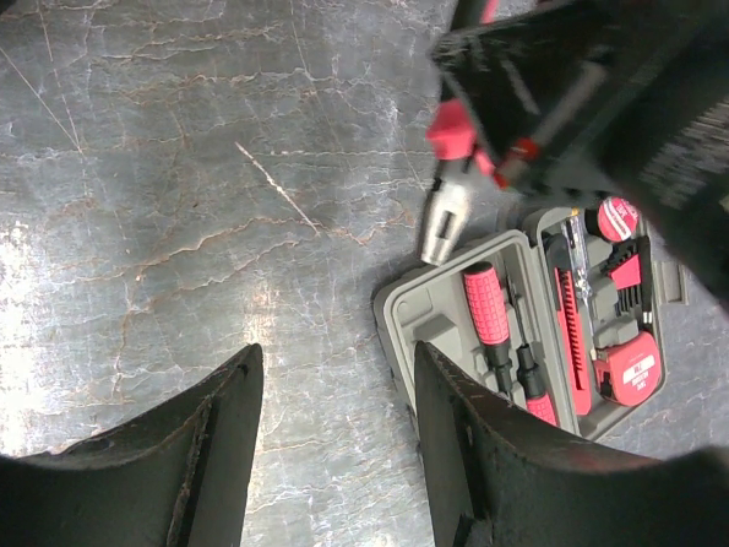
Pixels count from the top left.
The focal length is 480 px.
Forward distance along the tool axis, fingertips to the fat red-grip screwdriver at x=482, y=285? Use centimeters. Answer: Approx. 12.7 cm.
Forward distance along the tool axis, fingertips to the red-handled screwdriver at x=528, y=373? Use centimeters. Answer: Approx. 10.1 cm.
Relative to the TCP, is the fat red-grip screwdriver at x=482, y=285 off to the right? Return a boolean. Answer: True
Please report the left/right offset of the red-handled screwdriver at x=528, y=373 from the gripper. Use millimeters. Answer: 136 mm to the right.
